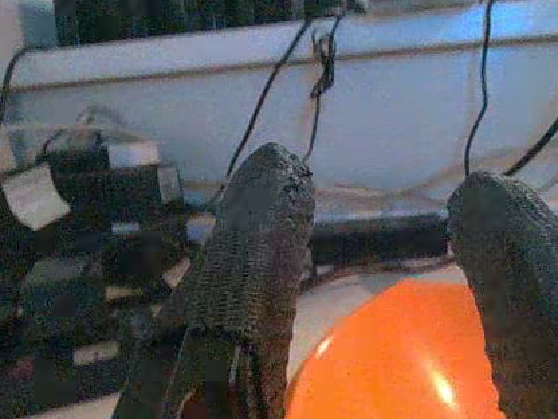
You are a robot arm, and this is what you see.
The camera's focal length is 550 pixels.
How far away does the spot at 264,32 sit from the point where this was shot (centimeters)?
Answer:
55.1 cm
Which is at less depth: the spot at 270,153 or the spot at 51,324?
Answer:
The spot at 270,153
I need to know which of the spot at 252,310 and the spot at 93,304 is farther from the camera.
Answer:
The spot at 93,304
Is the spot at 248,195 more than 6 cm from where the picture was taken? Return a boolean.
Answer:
True
